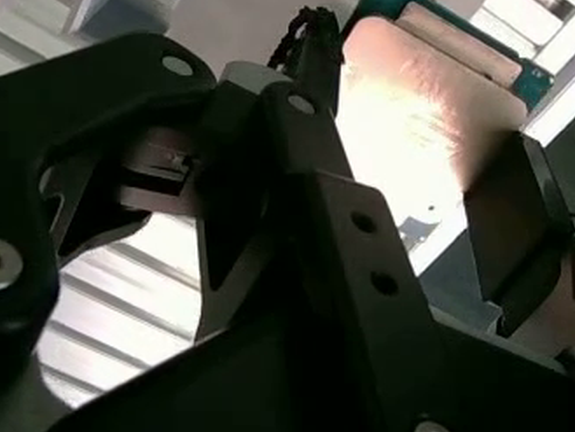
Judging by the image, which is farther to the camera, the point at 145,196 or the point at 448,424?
the point at 145,196

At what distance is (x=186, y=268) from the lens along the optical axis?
402 millimetres

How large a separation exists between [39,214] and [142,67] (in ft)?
0.12

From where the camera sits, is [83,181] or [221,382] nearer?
[221,382]

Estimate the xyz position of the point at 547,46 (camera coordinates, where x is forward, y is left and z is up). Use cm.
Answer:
(29.5, -11.7, 7.6)

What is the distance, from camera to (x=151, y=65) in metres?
0.11

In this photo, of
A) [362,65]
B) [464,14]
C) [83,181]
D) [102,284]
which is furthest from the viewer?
[102,284]

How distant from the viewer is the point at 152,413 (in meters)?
0.07

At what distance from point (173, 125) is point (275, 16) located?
7.92 inches

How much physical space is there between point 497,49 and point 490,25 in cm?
16.7

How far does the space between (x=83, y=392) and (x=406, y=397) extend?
43.3 cm

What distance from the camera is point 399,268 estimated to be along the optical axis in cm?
8.5

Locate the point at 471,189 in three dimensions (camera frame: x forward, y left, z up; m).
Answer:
(0.155, -0.042, 0.006)

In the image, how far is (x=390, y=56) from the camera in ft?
0.45

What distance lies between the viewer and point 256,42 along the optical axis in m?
0.30

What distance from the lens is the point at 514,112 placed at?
0.468 ft

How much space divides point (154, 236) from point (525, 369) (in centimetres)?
31.9

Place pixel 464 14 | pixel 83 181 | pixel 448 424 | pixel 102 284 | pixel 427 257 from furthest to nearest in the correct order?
1. pixel 102 284
2. pixel 427 257
3. pixel 464 14
4. pixel 83 181
5. pixel 448 424

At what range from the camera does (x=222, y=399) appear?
0.07m

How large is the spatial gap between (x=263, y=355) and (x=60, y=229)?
0.124ft

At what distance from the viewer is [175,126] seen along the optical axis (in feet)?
0.36

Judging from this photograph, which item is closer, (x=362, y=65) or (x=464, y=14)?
(x=362, y=65)

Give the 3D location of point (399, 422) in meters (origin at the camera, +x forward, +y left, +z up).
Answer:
(0.067, -0.011, -0.019)
